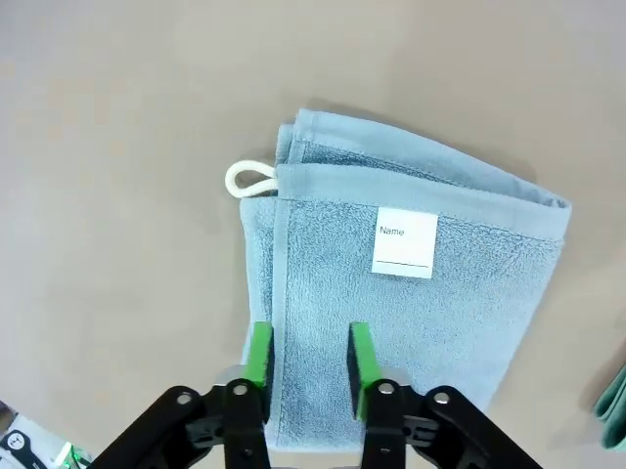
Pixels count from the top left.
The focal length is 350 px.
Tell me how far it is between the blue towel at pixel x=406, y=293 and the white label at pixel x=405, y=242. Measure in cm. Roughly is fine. about 3cm
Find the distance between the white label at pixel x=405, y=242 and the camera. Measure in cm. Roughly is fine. about 18cm
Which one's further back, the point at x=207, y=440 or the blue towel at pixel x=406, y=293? the blue towel at pixel x=406, y=293
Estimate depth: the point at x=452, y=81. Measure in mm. about 166mm
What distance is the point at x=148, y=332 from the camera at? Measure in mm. about 236mm
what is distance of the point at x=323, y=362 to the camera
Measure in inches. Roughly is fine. about 8in
